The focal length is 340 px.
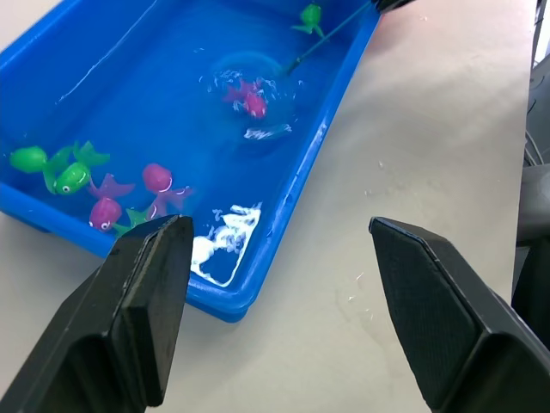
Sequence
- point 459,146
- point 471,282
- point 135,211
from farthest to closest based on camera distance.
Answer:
1. point 459,146
2. point 135,211
3. point 471,282

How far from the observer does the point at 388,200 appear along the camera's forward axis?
26.0cm

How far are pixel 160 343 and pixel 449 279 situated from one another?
0.184 ft

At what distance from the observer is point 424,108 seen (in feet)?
1.009

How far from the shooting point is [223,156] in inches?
9.25

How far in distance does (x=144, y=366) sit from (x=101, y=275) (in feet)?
0.060

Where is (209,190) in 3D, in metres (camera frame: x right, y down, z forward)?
(-0.041, -0.010, 0.222)

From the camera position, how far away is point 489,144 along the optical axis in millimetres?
295

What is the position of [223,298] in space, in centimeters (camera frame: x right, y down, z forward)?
(-2.1, 4.1, 14.9)

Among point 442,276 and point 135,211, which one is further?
point 135,211

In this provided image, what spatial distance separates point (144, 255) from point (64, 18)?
0.670 ft

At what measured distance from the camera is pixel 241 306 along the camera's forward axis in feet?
0.494

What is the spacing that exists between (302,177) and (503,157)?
8.41 inches

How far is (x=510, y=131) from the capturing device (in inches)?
11.95

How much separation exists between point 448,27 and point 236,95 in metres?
0.267

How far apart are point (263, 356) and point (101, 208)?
127mm

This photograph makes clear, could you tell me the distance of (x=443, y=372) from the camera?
0.065m

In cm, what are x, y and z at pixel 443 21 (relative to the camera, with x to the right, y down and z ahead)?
(19.0, -20.2, 36.6)

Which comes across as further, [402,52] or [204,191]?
[402,52]

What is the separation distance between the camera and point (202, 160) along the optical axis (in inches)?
9.09

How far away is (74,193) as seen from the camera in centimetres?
20.1

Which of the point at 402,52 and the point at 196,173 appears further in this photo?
the point at 402,52

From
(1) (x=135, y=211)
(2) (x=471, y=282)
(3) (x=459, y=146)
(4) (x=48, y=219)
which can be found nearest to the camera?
(2) (x=471, y=282)
